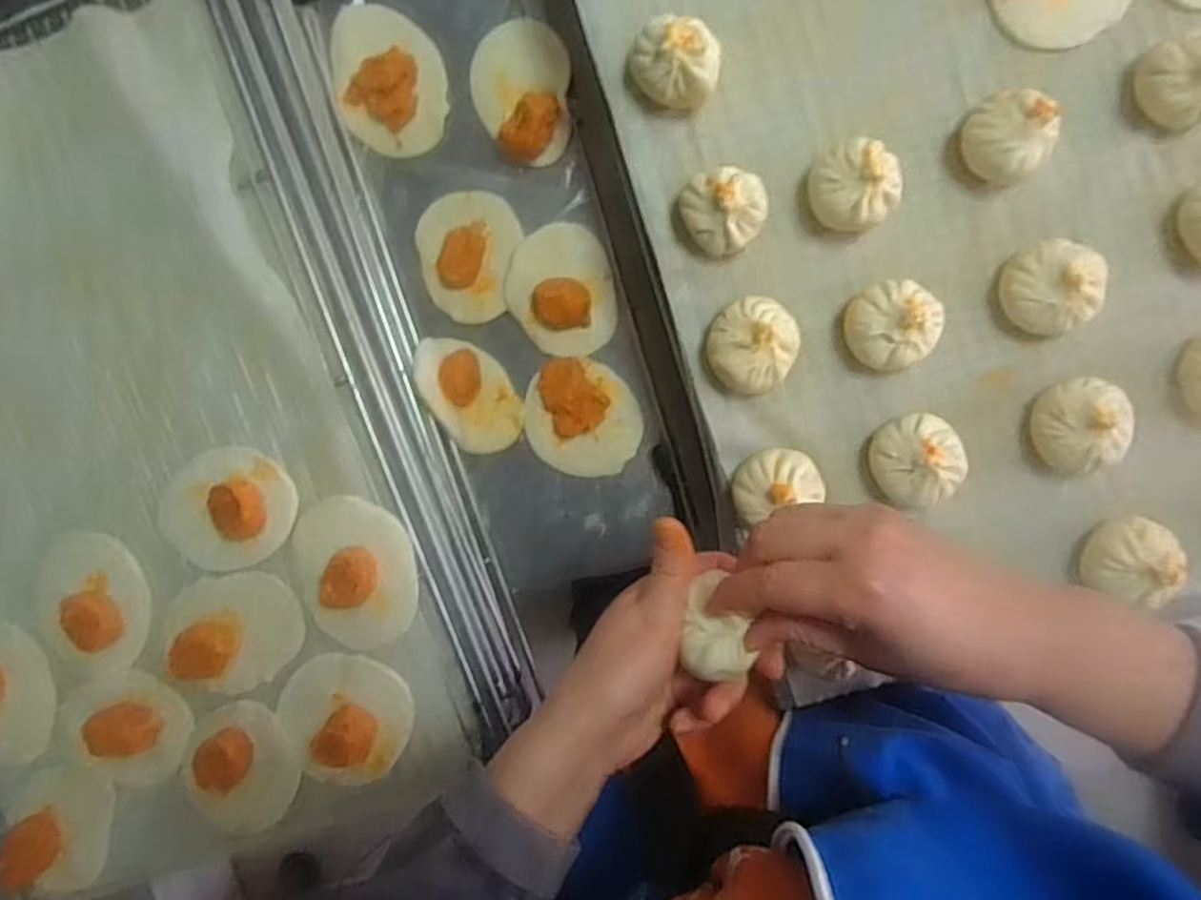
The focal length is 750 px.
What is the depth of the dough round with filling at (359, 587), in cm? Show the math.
Endpoints: (354, 495), (354, 650)
Actual size ~ 10.8 cm
Size in pixels = 650 - 495 = 155 px
Distance = focal length * actual size / size in pixels = 750 * 10.8 / 155 = 52.3 cm
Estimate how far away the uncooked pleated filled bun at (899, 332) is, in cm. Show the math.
Endpoints: (840, 325), (944, 325)
Actual size ~ 6.7 cm
Size in pixels = 944 - 840 = 104 px
Distance = focal length * actual size / size in pixels = 750 * 6.7 / 104 = 48.3 cm
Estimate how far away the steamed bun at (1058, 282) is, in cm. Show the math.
Endpoints: (994, 288), (1107, 288)
Actual size ~ 7.2 cm
Size in pixels = 1107 - 994 = 113 px
Distance = focal length * actual size / size in pixels = 750 * 7.2 / 113 = 47.8 cm
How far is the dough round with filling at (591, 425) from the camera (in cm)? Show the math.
Endpoints: (587, 358), (587, 478)
Actual size ~ 9.6 cm
Size in pixels = 478 - 358 = 120 px
Distance = focal length * actual size / size in pixels = 750 * 9.6 / 120 = 60.0 cm
